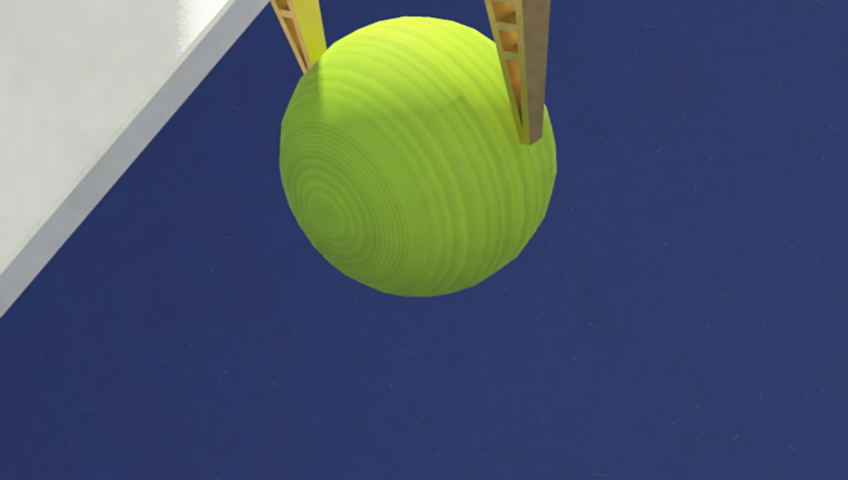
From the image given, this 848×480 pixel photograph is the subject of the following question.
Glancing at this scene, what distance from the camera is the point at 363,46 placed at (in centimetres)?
50.2

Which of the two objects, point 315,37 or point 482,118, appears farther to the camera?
point 315,37

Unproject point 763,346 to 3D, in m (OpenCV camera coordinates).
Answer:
(0.274, 0.086, 1.422)

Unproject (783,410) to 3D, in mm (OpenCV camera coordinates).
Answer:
(285, 135, 1398)

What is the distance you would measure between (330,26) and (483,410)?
1.274ft

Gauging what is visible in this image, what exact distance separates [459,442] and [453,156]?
93.5cm

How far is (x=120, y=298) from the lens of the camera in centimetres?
147.2

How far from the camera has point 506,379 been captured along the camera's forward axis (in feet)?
4.665

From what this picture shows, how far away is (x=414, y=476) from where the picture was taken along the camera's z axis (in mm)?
1391

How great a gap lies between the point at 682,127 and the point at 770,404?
258mm

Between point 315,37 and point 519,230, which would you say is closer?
point 519,230

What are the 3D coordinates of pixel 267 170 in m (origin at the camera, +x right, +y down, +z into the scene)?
(-0.135, -0.060, 1.515)

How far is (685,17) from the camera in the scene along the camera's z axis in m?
1.557

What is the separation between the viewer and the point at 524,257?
1.467 metres

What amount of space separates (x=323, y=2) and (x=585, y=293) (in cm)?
36.7

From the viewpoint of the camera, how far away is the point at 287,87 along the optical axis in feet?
5.084

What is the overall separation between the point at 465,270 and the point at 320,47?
9.0 cm

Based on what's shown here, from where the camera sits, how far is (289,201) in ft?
1.717

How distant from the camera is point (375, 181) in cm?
48.8

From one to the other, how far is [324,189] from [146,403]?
0.964 meters
